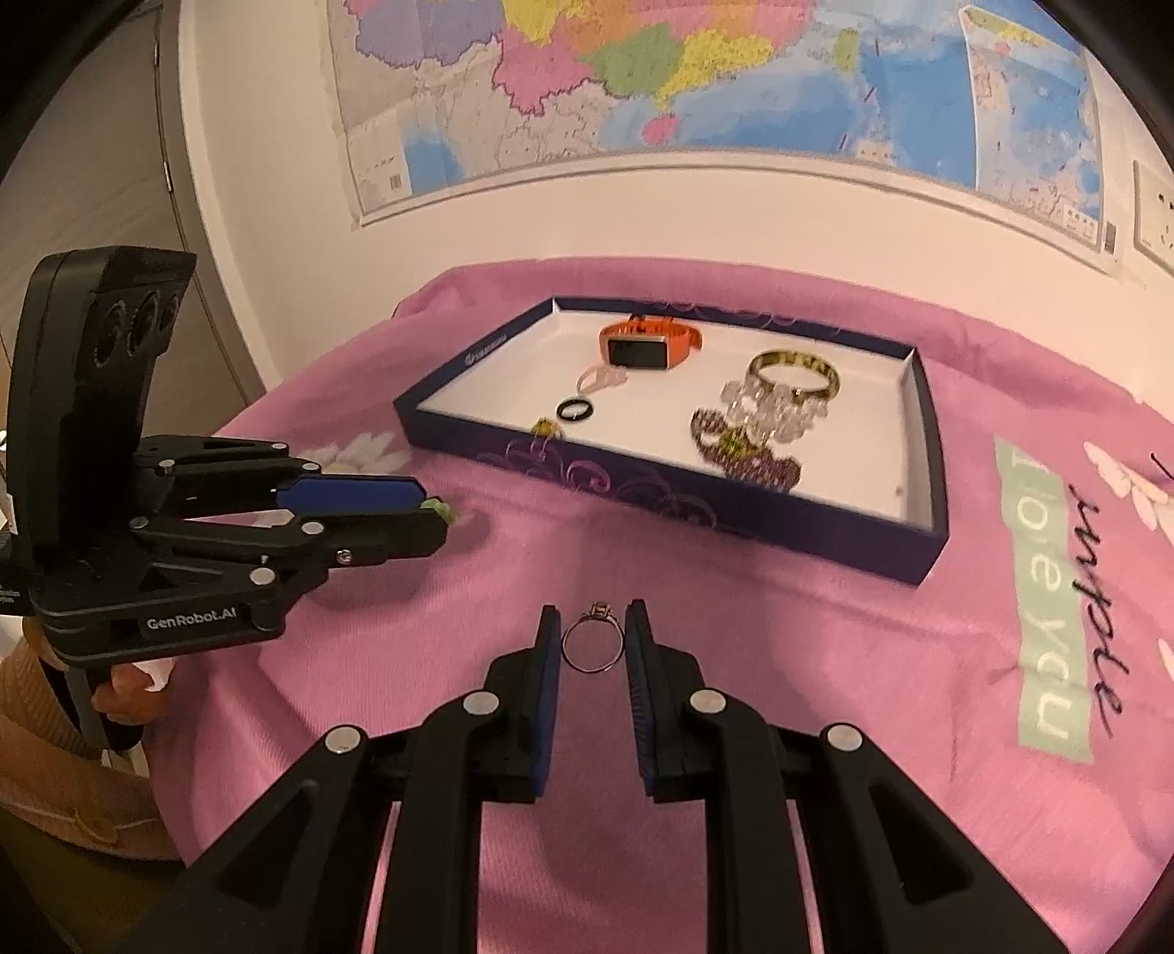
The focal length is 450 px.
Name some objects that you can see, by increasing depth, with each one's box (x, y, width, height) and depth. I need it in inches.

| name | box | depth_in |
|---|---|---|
| dark blue box lid | [394, 298, 555, 286] | 5.5 |
| gold bracelet | [746, 350, 95, 54] | 10.7 |
| black ring | [556, 396, 38, 27] | 10.7 |
| orange smart watch | [599, 316, 103, 54] | 11.2 |
| pink hair tie | [577, 363, 50, 33] | 11.6 |

